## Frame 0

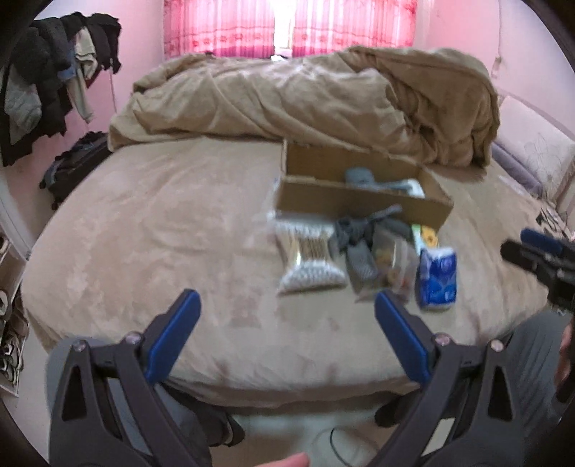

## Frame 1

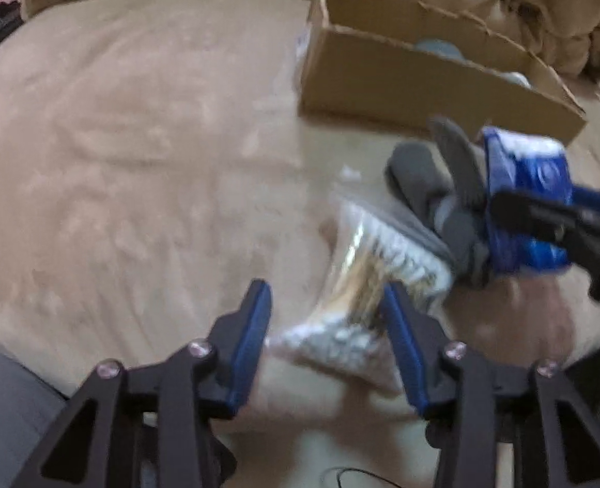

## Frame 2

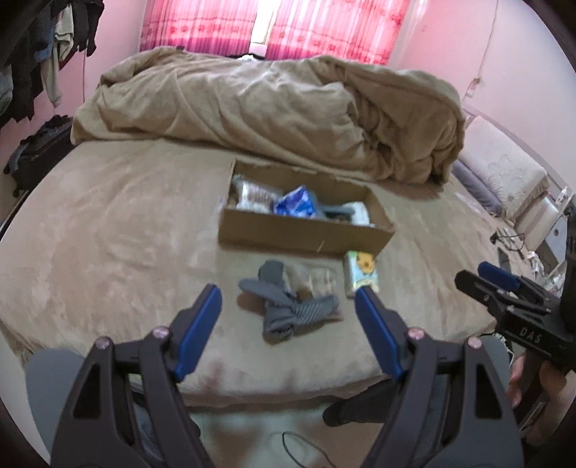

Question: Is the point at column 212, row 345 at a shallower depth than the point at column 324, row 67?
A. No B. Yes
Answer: B

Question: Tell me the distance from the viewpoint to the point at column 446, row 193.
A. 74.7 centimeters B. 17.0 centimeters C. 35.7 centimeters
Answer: A

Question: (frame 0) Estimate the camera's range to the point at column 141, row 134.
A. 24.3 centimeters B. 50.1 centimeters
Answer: B

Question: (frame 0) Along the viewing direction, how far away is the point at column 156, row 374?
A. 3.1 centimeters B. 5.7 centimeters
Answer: B

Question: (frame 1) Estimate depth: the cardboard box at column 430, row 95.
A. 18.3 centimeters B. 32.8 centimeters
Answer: A

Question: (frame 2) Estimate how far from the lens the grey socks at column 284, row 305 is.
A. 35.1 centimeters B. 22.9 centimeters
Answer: B

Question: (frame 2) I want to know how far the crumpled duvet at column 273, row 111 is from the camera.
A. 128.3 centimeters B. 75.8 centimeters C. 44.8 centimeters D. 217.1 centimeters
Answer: C

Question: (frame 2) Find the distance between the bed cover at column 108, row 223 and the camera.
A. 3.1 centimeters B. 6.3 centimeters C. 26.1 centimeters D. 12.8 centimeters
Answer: C

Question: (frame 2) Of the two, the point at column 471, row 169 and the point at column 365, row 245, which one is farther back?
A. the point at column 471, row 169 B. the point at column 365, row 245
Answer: A

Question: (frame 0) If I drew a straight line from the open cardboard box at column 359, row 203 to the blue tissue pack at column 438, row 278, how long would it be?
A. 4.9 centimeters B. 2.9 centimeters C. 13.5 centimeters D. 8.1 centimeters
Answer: C

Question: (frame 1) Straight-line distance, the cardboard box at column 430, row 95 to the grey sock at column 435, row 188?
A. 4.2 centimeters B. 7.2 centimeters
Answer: B

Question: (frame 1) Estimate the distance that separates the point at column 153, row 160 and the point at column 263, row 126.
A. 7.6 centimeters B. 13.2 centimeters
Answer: A

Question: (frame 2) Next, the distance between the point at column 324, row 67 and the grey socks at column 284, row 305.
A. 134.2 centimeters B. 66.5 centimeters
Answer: B

